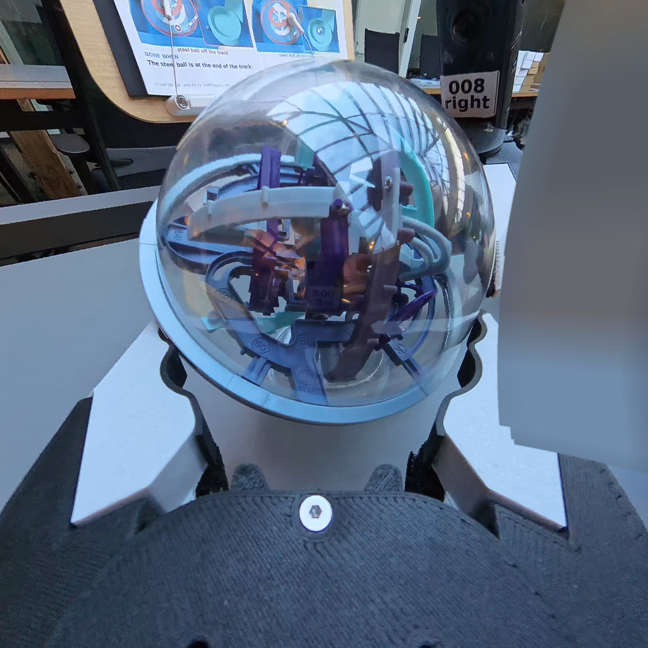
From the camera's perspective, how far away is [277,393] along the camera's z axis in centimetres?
10.5

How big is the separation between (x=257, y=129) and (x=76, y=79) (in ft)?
3.676

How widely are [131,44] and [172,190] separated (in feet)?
1.079

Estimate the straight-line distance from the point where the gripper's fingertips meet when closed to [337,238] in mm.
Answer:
59

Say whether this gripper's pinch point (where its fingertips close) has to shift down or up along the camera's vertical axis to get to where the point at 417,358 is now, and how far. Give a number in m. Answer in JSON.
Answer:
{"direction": "down", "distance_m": 0.029}

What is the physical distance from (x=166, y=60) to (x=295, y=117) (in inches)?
13.31

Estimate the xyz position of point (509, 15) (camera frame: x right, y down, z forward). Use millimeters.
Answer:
(103, -171, 151)

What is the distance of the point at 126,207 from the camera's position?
0.425 meters

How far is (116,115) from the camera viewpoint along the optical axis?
909mm

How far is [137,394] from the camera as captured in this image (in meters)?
0.080

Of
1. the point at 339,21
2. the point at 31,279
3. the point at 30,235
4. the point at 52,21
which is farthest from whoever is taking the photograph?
the point at 52,21

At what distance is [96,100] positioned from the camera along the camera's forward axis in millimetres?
824

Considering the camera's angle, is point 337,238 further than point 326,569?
Yes

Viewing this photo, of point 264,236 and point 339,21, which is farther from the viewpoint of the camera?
point 339,21

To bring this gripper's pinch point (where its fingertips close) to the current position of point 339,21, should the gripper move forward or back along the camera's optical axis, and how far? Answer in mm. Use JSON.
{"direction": "forward", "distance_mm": 223}

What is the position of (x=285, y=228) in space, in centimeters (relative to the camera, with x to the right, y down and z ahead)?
(-1.4, -3.4, 9.6)

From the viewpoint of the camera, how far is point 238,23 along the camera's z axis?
1.055 ft

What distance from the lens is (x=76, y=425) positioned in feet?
0.233

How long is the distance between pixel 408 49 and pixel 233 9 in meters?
5.621

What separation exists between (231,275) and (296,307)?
0.088 feet

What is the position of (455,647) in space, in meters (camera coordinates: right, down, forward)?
(0.018, 0.044, 0.037)

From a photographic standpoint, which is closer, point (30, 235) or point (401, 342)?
point (401, 342)

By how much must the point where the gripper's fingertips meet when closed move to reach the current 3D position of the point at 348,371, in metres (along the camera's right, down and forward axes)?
(0.010, 0.033, -0.046)

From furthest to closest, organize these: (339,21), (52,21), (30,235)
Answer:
(52,21), (339,21), (30,235)

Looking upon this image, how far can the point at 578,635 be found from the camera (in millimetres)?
40

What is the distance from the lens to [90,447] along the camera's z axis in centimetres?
6.6

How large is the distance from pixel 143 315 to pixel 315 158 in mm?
252
